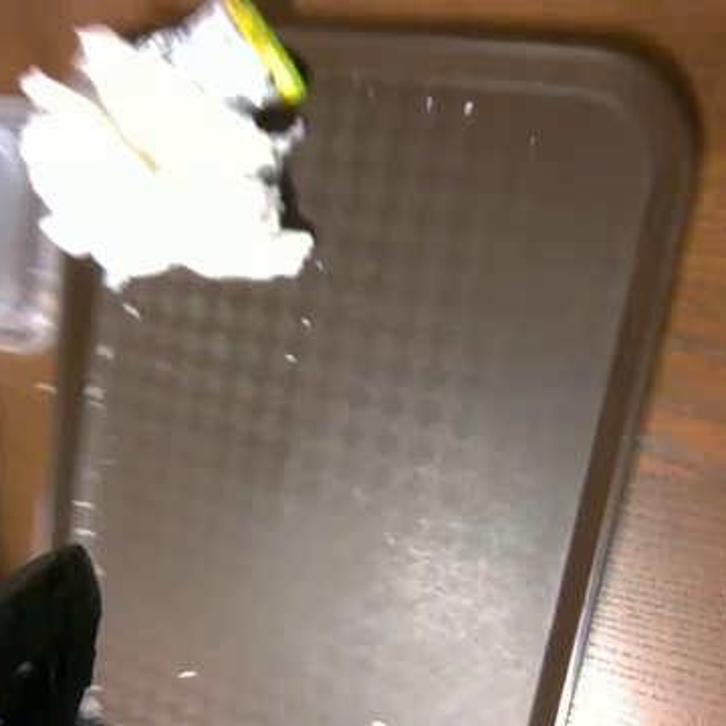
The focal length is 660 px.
Relative to where the jaws point in the wrist view, the wad at pixel (x=162, y=150) is 3.4 cm up.
The axial distance from the jaws to the wad at pixel (x=162, y=150) is 24.0 cm.
The off-center distance of the wad at pixel (x=162, y=150) from the gripper centerline is 11.5 cm to the left.
